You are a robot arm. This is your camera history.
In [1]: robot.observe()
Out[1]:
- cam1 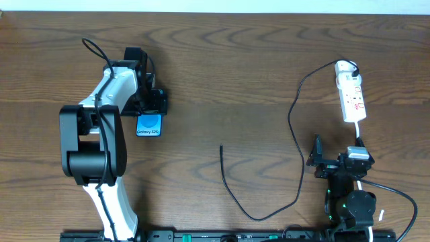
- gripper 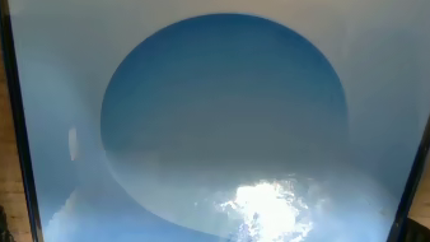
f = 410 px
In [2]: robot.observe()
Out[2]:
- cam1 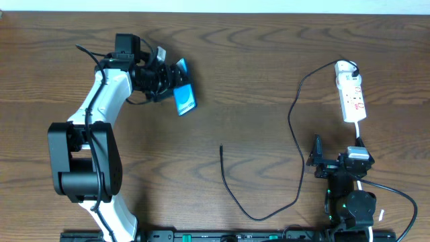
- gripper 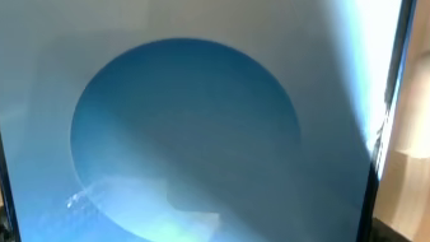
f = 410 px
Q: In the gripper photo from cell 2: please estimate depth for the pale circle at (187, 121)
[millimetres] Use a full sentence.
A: The image puts the pale circle at (187, 121) at a depth of 75 mm.
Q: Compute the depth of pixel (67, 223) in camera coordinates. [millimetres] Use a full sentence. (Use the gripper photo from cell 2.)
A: The camera's distance to pixel (67, 223) comes out to 82 mm.
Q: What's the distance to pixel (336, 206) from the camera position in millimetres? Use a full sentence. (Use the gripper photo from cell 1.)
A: The z-distance from the camera to pixel (336, 206) is 85 mm.
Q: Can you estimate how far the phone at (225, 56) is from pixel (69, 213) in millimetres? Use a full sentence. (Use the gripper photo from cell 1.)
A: A string stretched from pixel (69, 213) to the phone at (225, 56) would measure 46 mm.
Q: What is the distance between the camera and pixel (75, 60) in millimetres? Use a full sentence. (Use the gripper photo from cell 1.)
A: The z-distance from the camera to pixel (75, 60) is 68 mm.
